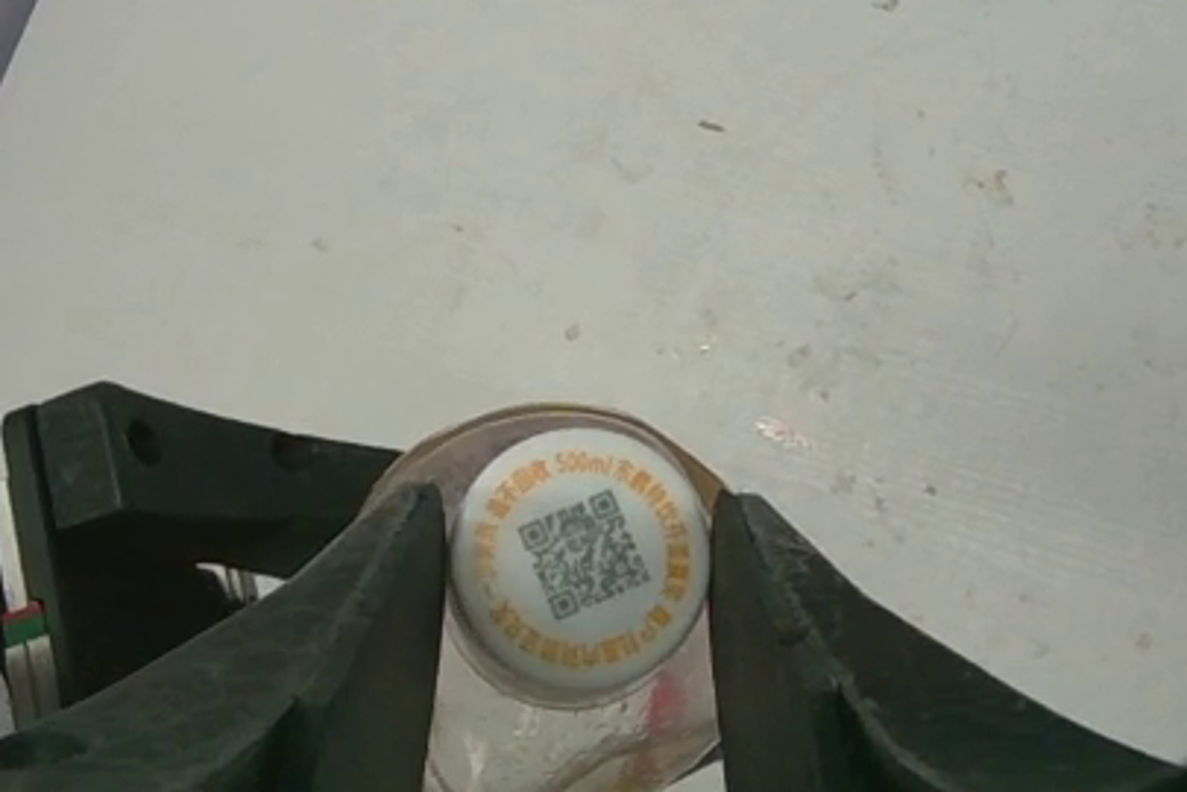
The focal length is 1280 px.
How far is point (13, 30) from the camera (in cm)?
71.0
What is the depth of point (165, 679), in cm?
8.9
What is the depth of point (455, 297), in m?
0.584
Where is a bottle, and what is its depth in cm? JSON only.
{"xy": [531, 679], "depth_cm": 14.1}
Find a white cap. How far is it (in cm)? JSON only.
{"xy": [584, 523], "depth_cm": 14.3}
